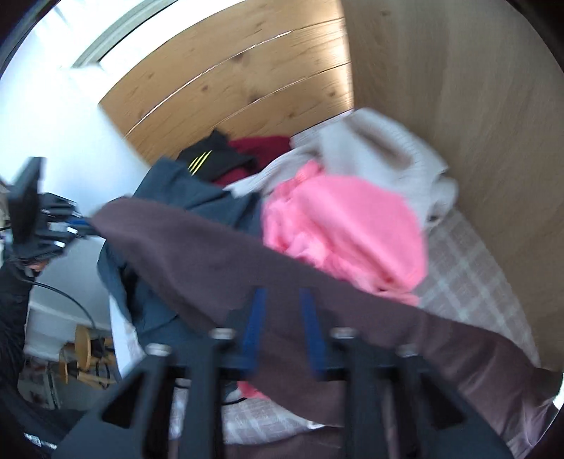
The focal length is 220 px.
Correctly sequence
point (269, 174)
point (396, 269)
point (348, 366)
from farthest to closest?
point (269, 174) → point (396, 269) → point (348, 366)

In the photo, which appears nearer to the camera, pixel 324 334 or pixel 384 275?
pixel 324 334

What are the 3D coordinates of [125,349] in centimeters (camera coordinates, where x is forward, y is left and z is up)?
(25.9, 26.5, -19.0)

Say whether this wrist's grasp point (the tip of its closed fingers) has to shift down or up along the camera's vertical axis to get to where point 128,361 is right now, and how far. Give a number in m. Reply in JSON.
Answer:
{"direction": "down", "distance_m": 0.166}

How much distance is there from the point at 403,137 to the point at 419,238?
0.312 ft

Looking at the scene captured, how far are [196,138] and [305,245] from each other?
32.5cm

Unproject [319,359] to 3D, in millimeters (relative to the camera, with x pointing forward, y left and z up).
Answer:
(63, -12, -40)

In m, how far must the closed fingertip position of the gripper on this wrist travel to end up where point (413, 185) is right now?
0.13

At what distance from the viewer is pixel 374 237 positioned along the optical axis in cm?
14.5

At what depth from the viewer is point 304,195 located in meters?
0.17

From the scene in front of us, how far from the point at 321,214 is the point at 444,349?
0.16m

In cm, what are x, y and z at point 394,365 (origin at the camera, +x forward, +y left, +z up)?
(5.4, -3.6, -4.1)

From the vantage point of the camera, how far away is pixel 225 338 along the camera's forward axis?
7.0 cm

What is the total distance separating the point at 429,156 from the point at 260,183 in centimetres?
18.4

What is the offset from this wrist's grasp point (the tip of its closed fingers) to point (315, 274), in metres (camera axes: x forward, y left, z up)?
(0.015, -0.021, 0.012)

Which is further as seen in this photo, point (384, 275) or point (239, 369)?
point (384, 275)

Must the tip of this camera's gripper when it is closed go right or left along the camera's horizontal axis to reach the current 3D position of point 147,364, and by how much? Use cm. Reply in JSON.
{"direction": "left", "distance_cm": 4.5}

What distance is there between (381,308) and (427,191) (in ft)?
0.34

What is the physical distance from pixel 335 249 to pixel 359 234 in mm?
22

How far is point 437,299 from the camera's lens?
163 millimetres

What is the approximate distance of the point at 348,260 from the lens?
153 millimetres

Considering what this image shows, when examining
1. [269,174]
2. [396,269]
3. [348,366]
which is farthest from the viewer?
[269,174]

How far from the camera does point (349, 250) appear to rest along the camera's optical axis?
0.497 feet

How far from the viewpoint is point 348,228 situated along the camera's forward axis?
149mm

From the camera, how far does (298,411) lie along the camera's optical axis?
0.11m

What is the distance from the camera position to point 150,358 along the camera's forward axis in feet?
0.18

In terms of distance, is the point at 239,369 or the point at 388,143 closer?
the point at 239,369
